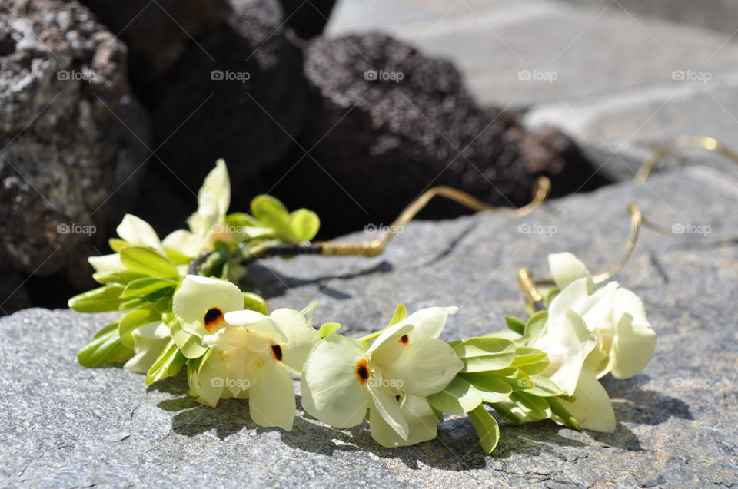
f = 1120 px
dist point (320, 111) to the gold wire loop at (421, 204), in inches? Approximately 3.7 inches
dist the white flower at (382, 379) to the flower crown at (332, 363), in inches? Approximately 0.6 inches
dist the dark volcanic rock at (403, 136) to the white petal at (334, 382), in inches? Approximately 10.1 inches
